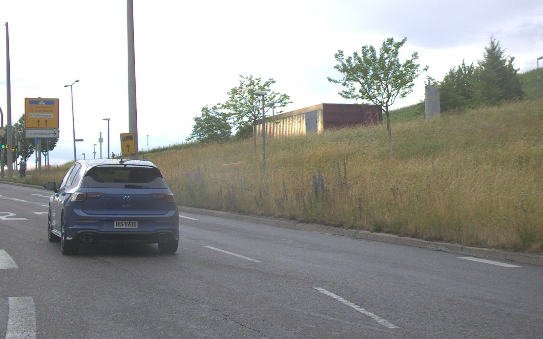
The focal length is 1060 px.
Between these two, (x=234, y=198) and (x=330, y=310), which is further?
(x=234, y=198)

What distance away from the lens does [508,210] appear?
19.1m

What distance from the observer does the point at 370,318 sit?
380 inches

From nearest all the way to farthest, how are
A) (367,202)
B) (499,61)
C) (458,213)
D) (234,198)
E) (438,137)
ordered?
(458,213) → (367,202) → (234,198) → (438,137) → (499,61)

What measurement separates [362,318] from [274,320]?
80cm

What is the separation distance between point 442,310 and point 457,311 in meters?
0.18

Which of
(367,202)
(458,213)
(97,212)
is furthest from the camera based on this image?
(367,202)

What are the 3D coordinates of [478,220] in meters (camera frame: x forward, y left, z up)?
(18.10, -3.54, -0.87)

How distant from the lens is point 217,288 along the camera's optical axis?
11775 mm

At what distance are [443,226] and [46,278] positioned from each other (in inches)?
323

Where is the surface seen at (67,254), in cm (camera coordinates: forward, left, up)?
(1602, 309, -127)

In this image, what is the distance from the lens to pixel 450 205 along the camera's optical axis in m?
19.8

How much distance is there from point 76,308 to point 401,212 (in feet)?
37.1

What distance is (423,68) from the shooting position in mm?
43345

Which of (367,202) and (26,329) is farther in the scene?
(367,202)

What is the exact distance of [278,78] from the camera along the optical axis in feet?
181

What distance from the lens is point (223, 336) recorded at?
882 cm

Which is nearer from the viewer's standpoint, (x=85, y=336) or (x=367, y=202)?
(x=85, y=336)

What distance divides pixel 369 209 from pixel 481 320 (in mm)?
12099

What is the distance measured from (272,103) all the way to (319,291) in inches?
1757

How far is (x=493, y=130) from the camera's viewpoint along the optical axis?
4653 cm

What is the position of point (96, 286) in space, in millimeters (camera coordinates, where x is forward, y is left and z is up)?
(12081, 2001, -1328)

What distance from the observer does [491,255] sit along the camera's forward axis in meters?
16.7
